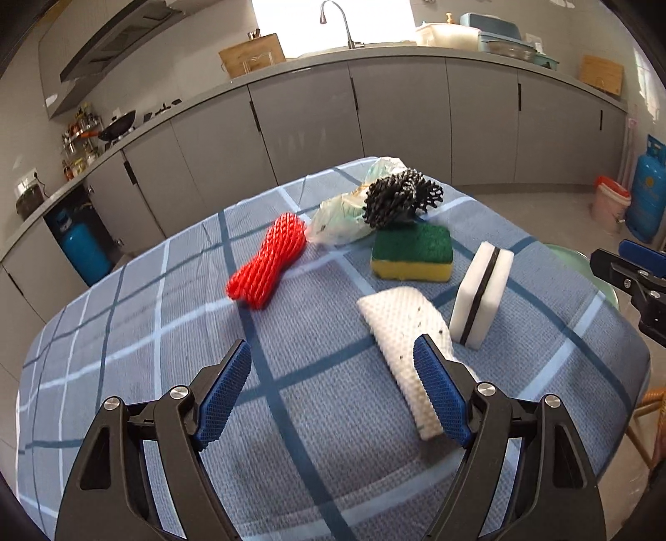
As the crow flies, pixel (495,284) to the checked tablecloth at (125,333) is 36 cm.
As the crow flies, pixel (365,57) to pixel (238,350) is 112 cm.
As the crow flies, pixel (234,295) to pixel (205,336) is 5 cm.
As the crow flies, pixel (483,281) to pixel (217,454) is 20 cm.
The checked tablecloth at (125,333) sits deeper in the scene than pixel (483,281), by 10 cm.
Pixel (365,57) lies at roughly 75 cm from the camera.
